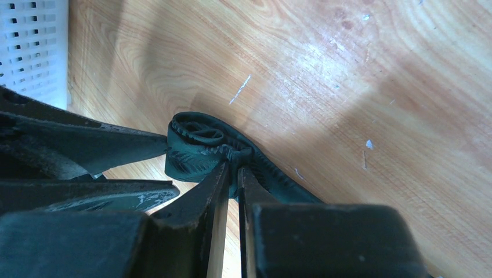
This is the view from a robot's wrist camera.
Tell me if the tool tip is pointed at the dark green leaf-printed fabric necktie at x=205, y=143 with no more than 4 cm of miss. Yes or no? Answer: yes
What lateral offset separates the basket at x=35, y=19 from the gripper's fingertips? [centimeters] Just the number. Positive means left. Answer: 15.0
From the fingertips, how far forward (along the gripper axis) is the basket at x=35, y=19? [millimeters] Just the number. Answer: 103
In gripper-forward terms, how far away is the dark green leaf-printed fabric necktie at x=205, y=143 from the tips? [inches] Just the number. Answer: 0.2
